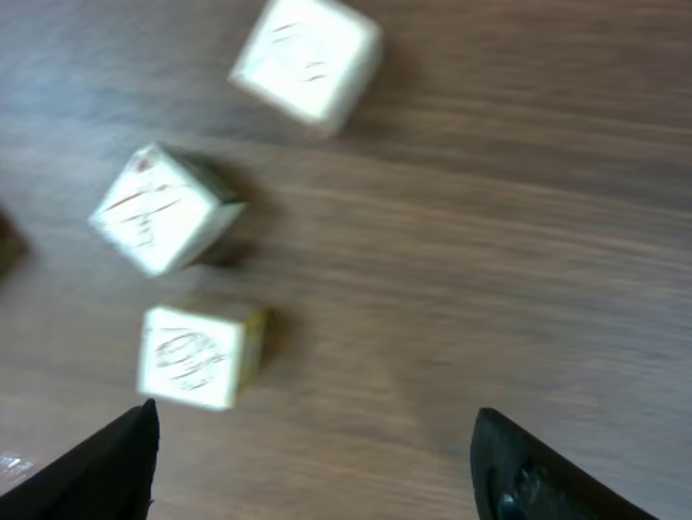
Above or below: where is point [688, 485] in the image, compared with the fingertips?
Below.

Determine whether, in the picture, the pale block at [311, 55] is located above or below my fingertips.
Above.

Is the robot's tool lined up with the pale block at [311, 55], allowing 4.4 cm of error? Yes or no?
No.

